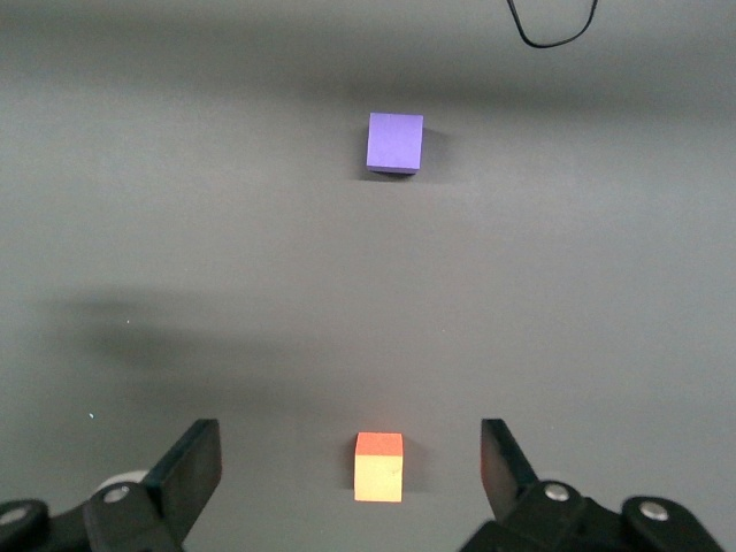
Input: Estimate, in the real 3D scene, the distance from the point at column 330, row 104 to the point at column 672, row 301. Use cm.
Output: 51.2 cm
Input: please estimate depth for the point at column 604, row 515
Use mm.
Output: Roughly 104 mm.
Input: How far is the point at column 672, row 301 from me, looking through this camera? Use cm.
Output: The depth is 57.6 cm.
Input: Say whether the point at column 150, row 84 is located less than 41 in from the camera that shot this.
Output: yes
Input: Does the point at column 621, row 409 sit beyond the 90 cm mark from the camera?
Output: no
